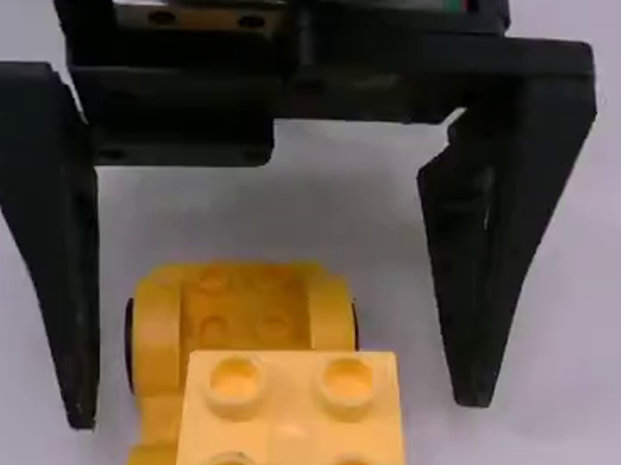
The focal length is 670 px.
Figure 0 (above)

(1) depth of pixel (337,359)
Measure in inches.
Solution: 3.9 inches
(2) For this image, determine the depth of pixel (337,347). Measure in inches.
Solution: 6.2 inches
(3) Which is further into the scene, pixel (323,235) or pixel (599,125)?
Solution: pixel (599,125)
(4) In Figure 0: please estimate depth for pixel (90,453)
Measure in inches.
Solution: 6.7 inches
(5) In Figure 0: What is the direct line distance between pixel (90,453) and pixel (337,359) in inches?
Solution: 4.0 inches
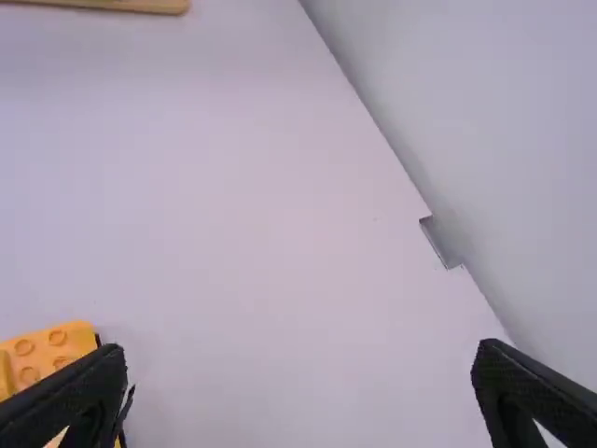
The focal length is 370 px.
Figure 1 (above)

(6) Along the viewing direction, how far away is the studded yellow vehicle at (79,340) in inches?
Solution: 8.4 inches
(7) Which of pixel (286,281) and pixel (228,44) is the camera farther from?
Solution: pixel (228,44)
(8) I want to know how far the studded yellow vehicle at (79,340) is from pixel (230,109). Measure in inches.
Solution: 10.7 inches
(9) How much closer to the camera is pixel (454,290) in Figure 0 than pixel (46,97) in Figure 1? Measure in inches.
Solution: 5.4 inches
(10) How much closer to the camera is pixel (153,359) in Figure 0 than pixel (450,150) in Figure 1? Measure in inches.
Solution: 10.9 inches
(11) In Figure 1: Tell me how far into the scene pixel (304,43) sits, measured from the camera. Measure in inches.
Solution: 20.3 inches
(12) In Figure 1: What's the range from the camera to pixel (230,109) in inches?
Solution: 15.6 inches
